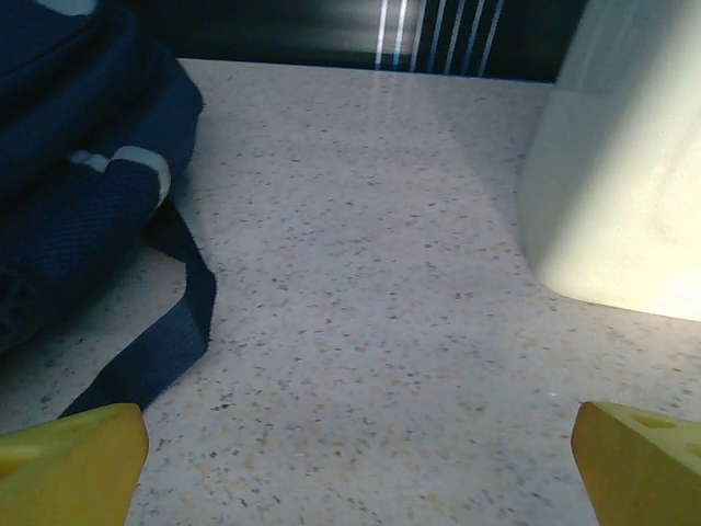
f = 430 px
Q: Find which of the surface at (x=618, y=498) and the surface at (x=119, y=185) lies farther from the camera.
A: The surface at (x=119, y=185)
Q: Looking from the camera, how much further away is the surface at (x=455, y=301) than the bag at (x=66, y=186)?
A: 44 millimetres
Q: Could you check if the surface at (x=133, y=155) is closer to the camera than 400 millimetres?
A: Yes
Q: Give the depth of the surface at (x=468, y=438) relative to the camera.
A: 181 millimetres
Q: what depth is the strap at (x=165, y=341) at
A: 177 millimetres
